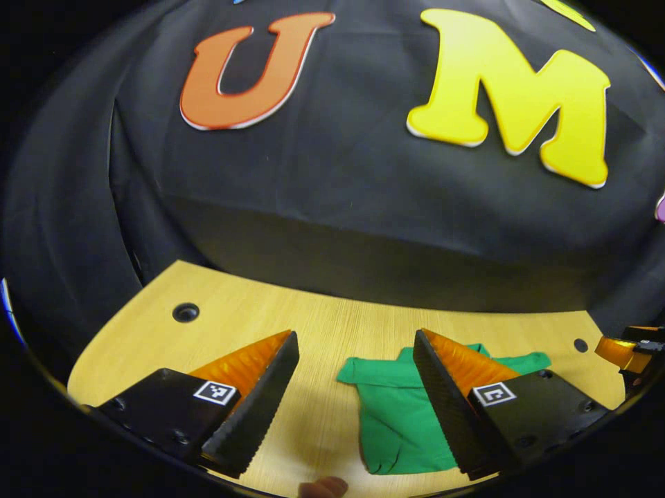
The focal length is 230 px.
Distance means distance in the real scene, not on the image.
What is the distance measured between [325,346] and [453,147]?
39.8cm

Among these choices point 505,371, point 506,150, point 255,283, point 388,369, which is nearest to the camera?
point 505,371

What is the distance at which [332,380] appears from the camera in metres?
0.29

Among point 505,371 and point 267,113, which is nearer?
point 505,371

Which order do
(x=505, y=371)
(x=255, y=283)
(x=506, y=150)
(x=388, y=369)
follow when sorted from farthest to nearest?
(x=255, y=283) → (x=388, y=369) → (x=506, y=150) → (x=505, y=371)

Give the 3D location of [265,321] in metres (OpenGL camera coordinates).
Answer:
(-0.128, -0.151, -0.379)

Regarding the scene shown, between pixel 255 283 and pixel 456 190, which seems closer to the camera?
pixel 456 190

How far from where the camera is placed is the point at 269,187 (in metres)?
0.33

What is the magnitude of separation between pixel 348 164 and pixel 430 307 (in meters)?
0.34

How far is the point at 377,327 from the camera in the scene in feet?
1.24

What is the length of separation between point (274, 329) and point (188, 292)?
0.786 feet

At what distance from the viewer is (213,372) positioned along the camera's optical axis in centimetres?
7.8

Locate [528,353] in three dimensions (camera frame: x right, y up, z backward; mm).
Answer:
(381, -241, -263)

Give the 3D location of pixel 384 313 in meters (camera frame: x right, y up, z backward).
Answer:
(0.099, -0.145, -0.408)

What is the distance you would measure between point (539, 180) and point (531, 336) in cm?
37.7

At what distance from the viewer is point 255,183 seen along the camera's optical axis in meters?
0.33

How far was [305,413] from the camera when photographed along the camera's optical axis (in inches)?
9.44

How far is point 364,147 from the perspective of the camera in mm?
269

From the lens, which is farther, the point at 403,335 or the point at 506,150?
the point at 403,335

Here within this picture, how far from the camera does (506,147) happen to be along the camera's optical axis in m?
0.21

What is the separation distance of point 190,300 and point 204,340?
117 millimetres

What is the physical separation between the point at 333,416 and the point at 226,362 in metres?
0.26

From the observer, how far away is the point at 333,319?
395 mm
